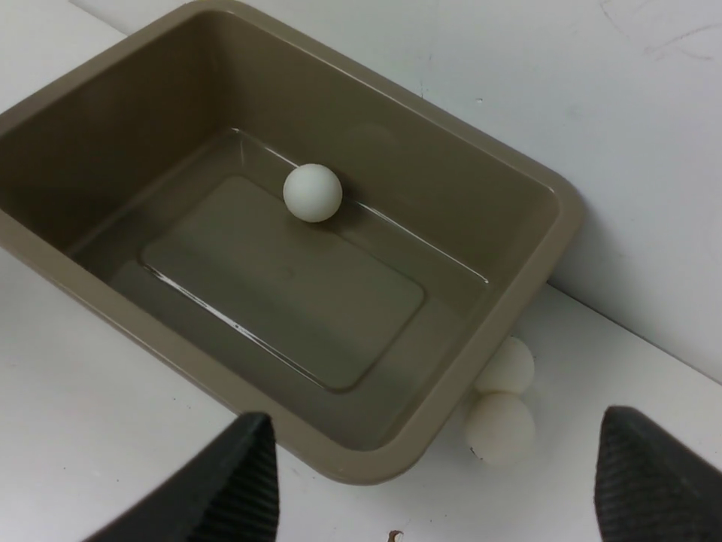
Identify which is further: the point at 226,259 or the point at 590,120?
the point at 226,259

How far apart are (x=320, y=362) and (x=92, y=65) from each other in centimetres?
23.5

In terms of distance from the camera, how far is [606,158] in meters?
0.383

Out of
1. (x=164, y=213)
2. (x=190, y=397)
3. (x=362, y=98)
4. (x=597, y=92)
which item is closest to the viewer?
(x=597, y=92)

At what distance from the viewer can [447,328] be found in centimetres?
45.2

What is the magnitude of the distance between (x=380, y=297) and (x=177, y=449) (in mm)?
158

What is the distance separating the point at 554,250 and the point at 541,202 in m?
0.043

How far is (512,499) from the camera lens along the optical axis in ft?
1.263

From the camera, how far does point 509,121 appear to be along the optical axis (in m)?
0.410

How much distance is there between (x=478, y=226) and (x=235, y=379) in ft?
0.680

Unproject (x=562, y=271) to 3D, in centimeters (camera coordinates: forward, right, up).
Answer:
(46.5, 14.0, 0.0)

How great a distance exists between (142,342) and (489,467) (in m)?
0.207

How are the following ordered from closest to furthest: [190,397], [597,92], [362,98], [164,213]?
1. [597,92]
2. [190,397]
3. [362,98]
4. [164,213]

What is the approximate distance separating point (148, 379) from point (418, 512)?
17.7 cm

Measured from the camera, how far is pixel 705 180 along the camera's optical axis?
353 millimetres

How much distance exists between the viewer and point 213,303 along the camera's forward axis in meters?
0.452

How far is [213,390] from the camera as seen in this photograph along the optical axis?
0.318 meters

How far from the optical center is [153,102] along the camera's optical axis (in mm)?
484

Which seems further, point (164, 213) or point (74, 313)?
point (164, 213)

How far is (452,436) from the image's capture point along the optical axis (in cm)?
40.5

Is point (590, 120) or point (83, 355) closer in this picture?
point (590, 120)

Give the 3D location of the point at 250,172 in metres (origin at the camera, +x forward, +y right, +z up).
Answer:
(0.522, -0.083, 0.074)

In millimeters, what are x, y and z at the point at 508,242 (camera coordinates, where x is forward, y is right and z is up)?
(445, 98, 19)
